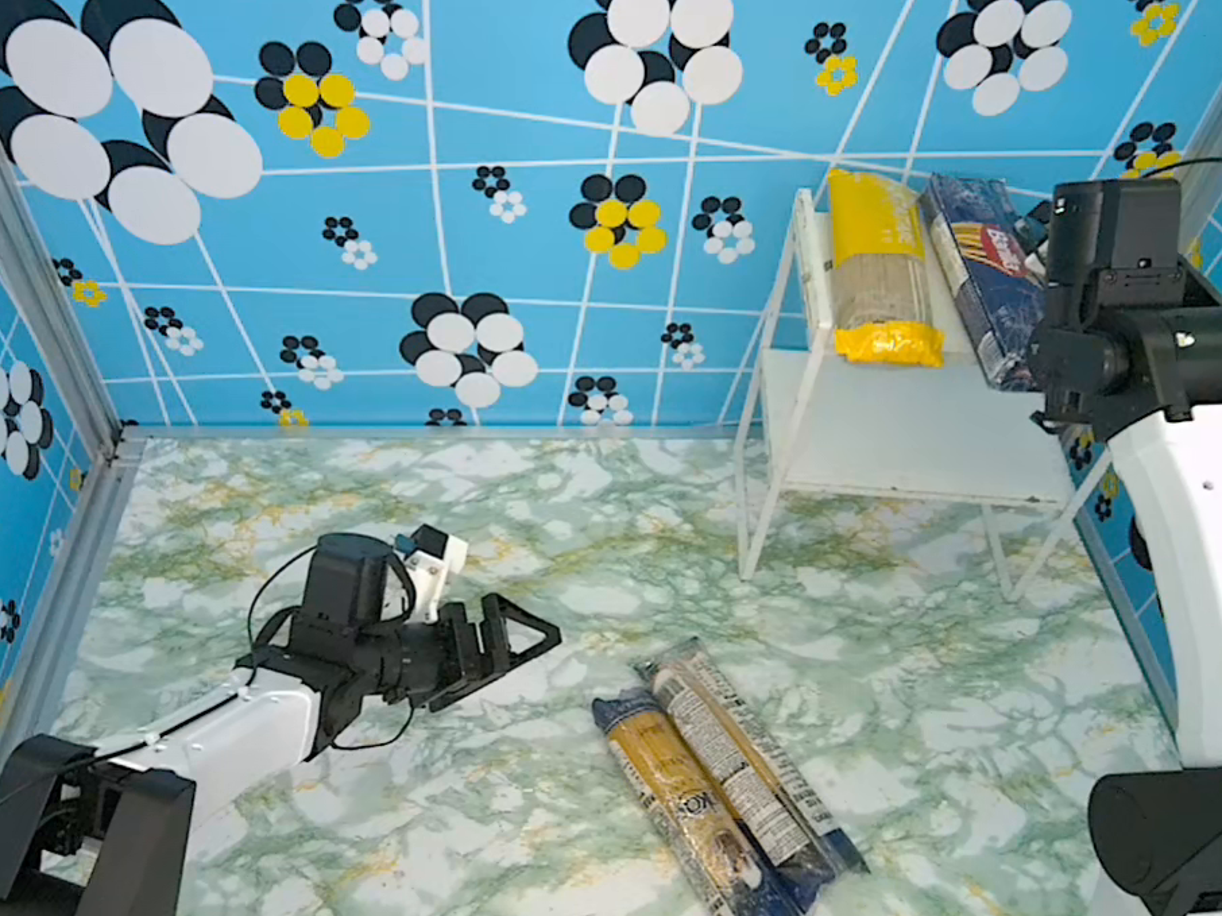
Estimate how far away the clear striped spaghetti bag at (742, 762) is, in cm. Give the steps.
Opposite edges: (654, 653), (830, 870)
True size ≈ 25.1 cm
Size in pixels = √((830 - 654)² + (870 - 653)²) = 279 px
Focal length ≈ 990 px
Depth = focal length × true size / size in pixels = 990 × 25.1 / 279 = 89.1 cm
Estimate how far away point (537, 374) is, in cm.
121.5
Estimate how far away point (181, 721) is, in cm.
56.7
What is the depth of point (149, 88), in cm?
93.0
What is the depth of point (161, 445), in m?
1.220
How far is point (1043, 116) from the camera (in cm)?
94.9
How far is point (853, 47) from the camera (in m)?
0.910
